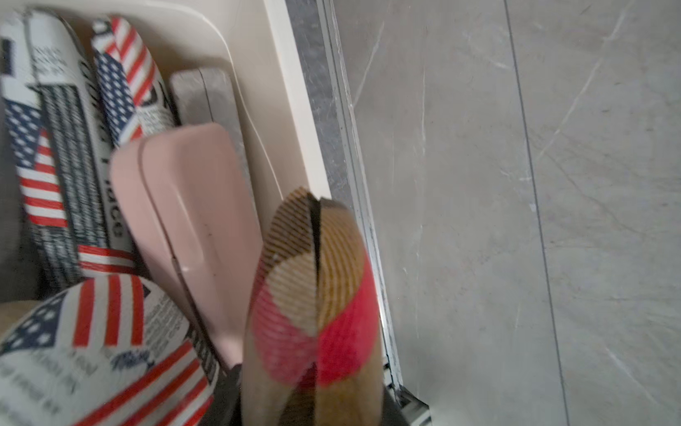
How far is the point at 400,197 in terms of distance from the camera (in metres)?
0.420

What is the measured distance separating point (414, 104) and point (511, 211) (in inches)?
6.55

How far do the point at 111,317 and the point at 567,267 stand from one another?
348 millimetres

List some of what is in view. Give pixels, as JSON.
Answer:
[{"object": "plaid glasses case", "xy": [311, 299]}]

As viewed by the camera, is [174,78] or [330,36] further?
[330,36]

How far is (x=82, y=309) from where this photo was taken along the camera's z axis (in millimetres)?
85

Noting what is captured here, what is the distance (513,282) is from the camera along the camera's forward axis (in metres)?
0.321

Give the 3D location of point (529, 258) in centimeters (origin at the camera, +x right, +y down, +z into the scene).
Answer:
(18.8, 4.3, 30.5)

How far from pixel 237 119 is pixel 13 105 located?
104 mm

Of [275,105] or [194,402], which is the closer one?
[194,402]

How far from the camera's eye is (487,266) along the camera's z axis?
34.0 centimetres

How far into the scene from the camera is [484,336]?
0.357 m

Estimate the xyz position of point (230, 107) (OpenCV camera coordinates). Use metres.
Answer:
(-0.068, -0.060, 0.164)

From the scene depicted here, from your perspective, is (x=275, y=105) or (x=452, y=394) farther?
(x=452, y=394)

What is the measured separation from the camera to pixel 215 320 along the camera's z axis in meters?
0.119

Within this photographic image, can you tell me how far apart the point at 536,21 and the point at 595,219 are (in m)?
0.165

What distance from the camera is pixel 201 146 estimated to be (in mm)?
113

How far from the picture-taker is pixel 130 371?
0.291 ft
